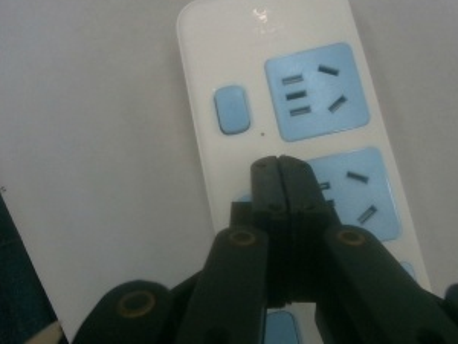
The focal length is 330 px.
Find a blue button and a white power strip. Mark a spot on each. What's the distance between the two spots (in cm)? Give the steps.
Blue button: at (231, 106), depth ~ 12.5 cm
White power strip: at (281, 89), depth ~ 12.5 cm
Difference across the image ~ 2.0 cm
Depth difference = 12.5 - 12.5 = 0.0 cm
Total distance = sqrt(difference across the image**2 + depth difference**2) = sqrt(2.0**2 + 0.0**2) = 2.0 cm
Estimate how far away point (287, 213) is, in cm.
7.6
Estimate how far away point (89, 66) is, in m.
0.163
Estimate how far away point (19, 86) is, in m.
0.163
